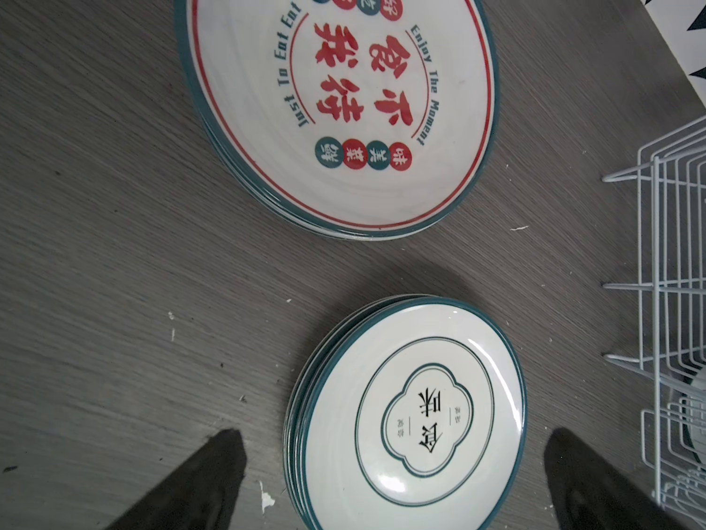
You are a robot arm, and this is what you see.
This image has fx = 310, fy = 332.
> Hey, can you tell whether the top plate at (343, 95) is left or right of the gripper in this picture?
left
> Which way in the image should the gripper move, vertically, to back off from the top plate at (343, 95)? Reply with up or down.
down
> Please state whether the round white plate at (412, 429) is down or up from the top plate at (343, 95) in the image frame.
down
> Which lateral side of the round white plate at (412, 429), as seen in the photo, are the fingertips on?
left
